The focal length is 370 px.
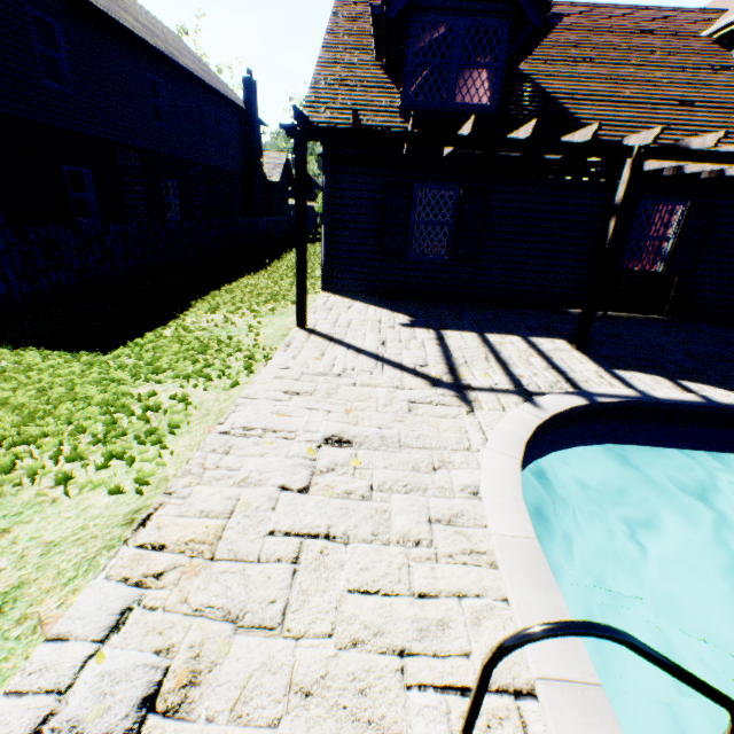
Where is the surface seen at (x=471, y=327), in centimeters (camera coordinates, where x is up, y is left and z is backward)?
(77, -204, -715)

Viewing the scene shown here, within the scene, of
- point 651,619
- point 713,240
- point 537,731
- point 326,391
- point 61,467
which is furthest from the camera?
point 713,240

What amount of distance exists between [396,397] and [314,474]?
1.60m

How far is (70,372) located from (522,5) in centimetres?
956

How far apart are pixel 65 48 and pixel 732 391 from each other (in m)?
17.1

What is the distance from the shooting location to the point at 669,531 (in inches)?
213

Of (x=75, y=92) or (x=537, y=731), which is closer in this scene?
(x=537, y=731)

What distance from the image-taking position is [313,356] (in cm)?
529

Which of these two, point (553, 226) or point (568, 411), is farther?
point (553, 226)

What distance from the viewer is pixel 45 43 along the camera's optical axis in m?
11.8

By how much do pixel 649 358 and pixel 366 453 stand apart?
18.4ft

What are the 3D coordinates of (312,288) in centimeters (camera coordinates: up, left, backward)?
(199, 138, -927)

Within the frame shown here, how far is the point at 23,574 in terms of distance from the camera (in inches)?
83.5

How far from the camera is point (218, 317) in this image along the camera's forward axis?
647cm

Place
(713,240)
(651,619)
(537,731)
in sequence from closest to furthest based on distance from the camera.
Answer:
(537,731) < (651,619) < (713,240)

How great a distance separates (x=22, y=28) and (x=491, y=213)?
12.4m

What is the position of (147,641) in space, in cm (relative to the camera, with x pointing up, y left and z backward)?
(-134, 107, -179)

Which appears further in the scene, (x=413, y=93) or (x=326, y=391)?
(x=413, y=93)

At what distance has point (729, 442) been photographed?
4.78 metres

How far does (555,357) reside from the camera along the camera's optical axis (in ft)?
19.3

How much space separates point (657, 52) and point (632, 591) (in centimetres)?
1263

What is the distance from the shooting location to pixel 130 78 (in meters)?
12.8

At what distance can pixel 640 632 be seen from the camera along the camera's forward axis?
175 inches
